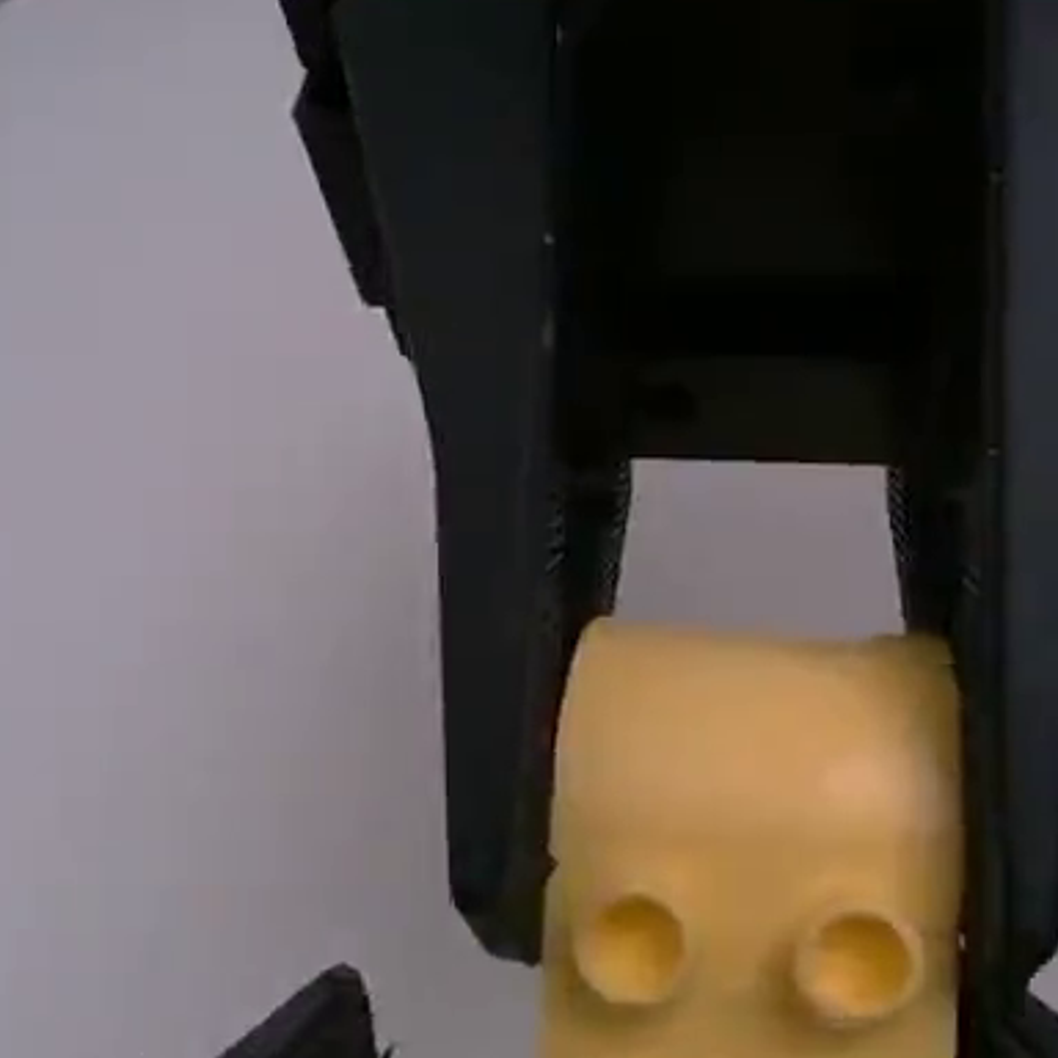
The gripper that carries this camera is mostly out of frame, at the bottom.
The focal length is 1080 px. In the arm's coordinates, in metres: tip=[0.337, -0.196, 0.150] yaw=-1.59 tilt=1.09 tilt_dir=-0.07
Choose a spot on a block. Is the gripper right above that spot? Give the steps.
Block: at (753, 827)
Where the gripper would land: (657, 1020)
Error right in the image ≈ 0.004 m
Error up in the image ≈ 0.006 m
Image right, in the arm's axes = (cos(yaw), sin(yaw)) = (cos(-1.59), sin(-1.59)) = (-0.019, -1.000)
Image up, in the arm's axes = (-sin(yaw), cos(yaw)) = (1.000, -0.019)
Move = error right × image right + error up × image up = 0.004 × (-0.019, -1.000) + 0.006 × (1.000, -0.019) = (0.006, -0.004) m
Goal = tip + move = (0.337, -0.196) + (0.006, -0.004) = (0.343, -0.200) m
Length of the move = √(0.006² + (-0.004)²) = 0.007 m
Lined up (within 0.02 m)? 0.007 < 0.02, so yes
